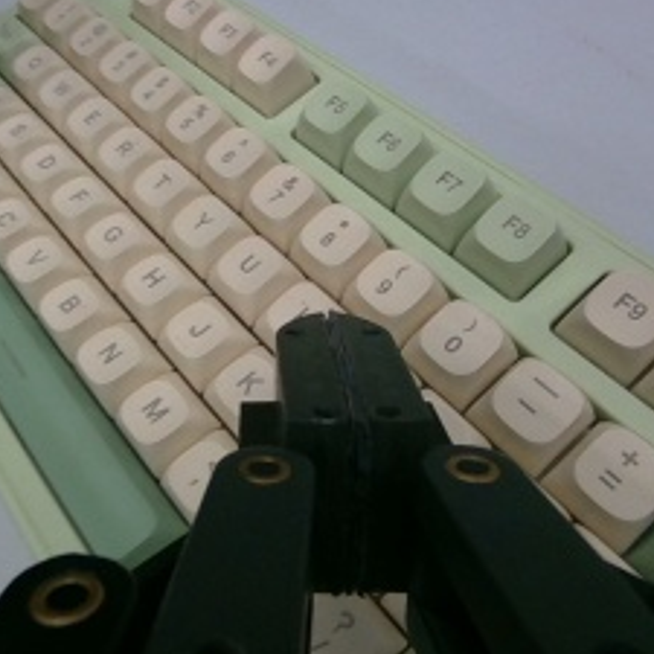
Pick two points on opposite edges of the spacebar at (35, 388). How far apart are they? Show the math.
Real size ≈ 1.7 cm
Edges: (4, 411), (68, 366)
Apparent size = √((68 - 4)² + (411 - 366)²) = 78 px
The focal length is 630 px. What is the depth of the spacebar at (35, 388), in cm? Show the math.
Distance from the camera = focal length × real size / apparent size = 630 × 1.7 / 78 = 13.7 cm
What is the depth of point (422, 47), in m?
0.23
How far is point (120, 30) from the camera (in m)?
0.21
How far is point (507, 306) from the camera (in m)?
0.14
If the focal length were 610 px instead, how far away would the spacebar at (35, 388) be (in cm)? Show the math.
Distance from the camera = focal length × real size / apparent size = 610 × 1.7 / 78 = 13.3 cm
